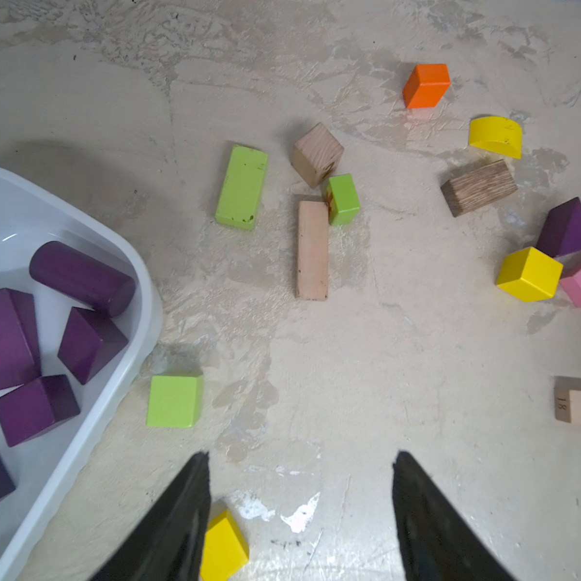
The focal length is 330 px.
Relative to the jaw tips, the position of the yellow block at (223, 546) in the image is lower.
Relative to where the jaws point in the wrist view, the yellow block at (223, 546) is 149 mm down.
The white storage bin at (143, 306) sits 136 mm from the gripper's fingertips.
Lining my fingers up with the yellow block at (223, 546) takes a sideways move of 51 mm to the left.
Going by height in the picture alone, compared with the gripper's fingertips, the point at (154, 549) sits lower.
